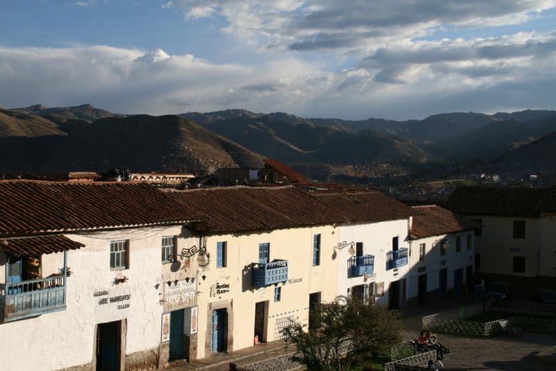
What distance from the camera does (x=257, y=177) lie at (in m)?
46.0

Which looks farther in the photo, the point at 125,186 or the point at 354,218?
the point at 354,218

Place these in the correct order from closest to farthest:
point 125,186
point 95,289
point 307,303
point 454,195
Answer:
point 95,289 < point 125,186 < point 307,303 < point 454,195

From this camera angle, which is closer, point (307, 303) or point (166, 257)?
point (166, 257)

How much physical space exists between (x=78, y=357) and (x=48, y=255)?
3138 millimetres

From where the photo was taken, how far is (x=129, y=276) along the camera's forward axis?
65.5 ft

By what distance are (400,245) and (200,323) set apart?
15.4 meters

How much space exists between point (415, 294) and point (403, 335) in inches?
347

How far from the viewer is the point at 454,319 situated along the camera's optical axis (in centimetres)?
3222

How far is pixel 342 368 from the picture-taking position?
65.3 feet

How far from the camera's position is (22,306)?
52.7 feet

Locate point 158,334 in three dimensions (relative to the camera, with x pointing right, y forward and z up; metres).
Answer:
(-3.86, 20.95, -4.78)

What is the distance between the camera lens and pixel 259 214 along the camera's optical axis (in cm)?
2570

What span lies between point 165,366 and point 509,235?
29.5 meters

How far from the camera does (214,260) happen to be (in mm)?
22953

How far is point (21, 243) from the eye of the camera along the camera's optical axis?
1625 cm

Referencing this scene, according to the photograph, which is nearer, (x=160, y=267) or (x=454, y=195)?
(x=160, y=267)

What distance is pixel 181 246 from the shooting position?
21.8 meters

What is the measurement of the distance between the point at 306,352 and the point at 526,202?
99.4ft

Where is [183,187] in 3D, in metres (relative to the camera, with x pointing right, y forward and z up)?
(-4.07, 27.94, -0.09)

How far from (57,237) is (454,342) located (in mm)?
18137

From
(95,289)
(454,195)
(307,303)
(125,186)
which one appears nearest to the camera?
(95,289)

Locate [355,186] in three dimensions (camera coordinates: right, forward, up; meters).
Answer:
(5.04, 42.38, -0.09)
